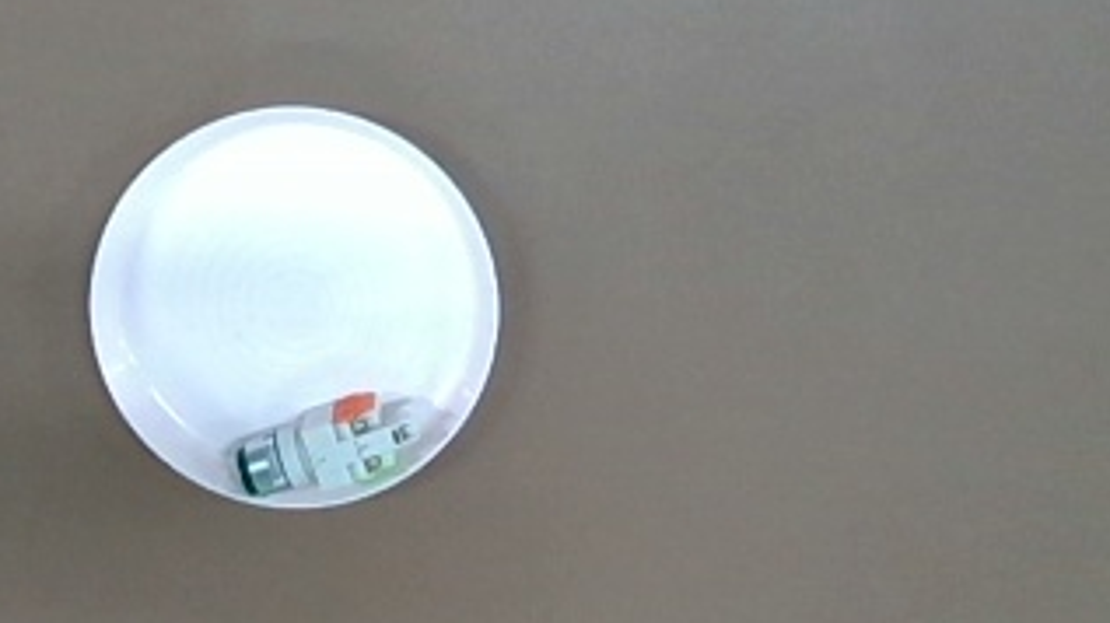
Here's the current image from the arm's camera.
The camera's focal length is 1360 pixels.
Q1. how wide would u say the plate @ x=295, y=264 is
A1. 18.4 centimeters

